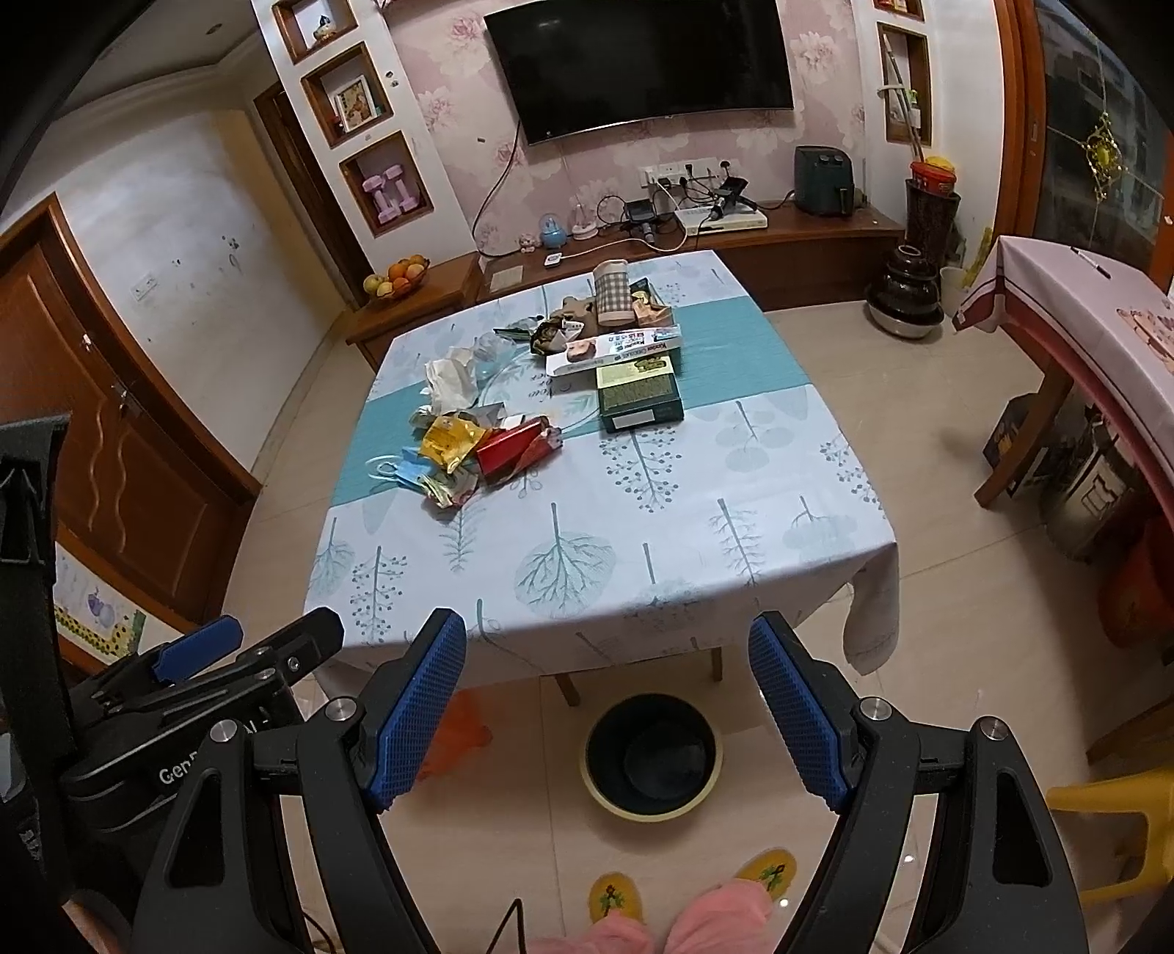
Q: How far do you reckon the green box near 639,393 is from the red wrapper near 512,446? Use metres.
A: Roughly 0.152 m.
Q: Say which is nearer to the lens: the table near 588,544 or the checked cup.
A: The table.
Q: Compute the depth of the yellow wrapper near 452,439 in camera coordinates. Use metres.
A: Roughly 0.491 m.
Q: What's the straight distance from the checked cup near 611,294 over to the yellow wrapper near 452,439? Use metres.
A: Roughly 0.295 m.
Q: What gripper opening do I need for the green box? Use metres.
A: Roughly 0.089 m.
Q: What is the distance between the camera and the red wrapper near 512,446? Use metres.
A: Roughly 0.478 m.
